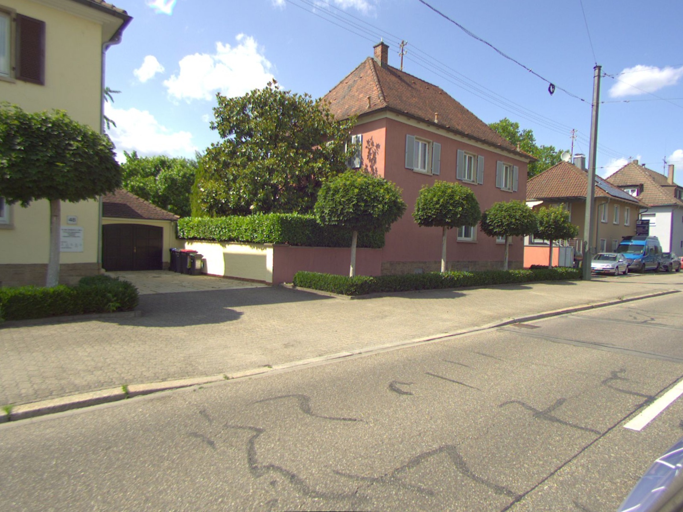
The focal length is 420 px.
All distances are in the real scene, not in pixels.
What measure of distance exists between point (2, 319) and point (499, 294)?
41.7 feet

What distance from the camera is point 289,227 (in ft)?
45.9

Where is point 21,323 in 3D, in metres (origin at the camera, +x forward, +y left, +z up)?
(6.67, 5.13, -1.04)

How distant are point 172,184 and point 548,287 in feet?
95.7

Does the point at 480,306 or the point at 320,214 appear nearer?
the point at 480,306

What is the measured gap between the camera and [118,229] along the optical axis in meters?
18.8

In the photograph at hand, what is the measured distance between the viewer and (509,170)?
965 inches

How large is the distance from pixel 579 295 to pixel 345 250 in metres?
8.17

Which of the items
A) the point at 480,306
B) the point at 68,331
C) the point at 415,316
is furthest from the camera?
the point at 480,306

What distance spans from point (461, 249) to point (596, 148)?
355 inches

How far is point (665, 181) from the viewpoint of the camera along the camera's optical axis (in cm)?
4939

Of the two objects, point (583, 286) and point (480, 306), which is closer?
point (480, 306)

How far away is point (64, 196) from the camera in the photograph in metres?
7.31

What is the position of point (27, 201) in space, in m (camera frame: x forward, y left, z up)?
(7.78, 5.91, 0.99)

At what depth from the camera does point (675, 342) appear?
7.64 meters

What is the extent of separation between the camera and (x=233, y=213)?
19.3 metres

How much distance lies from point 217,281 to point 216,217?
532 cm

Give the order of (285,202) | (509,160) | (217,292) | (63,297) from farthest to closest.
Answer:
(509,160) → (285,202) → (217,292) → (63,297)

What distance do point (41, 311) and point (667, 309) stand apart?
15.3 m

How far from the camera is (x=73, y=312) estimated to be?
7.21m

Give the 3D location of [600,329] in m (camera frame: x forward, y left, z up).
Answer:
(8.87, -5.30, -1.44)

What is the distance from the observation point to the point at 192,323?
7.62m

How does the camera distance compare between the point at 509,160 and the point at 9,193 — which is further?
the point at 509,160
